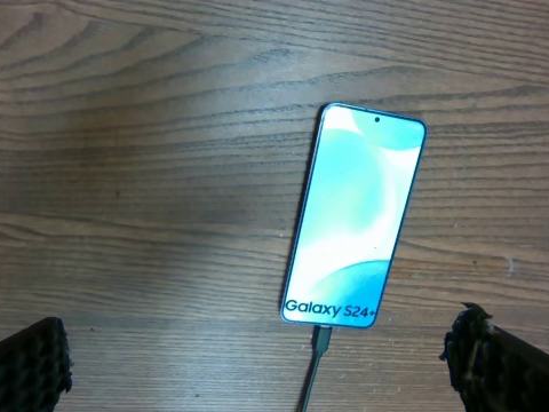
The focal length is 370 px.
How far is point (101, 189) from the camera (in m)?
0.24
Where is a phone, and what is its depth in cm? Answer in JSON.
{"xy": [368, 142], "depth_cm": 24.7}
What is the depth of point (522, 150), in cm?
27.3
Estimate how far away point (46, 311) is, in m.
0.26
